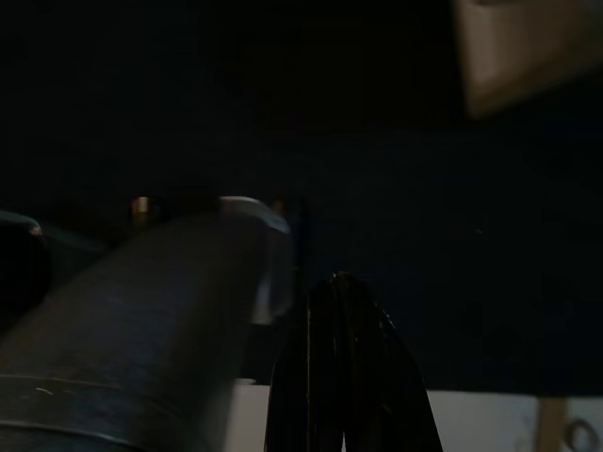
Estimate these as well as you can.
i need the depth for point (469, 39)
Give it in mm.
561 millimetres
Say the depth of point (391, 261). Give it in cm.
63.3 centimetres
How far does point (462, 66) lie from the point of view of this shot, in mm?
591 millimetres
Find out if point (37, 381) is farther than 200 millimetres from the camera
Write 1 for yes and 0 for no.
0
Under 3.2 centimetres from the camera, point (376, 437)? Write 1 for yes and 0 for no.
0
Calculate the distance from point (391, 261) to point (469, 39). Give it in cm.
35.8 centimetres
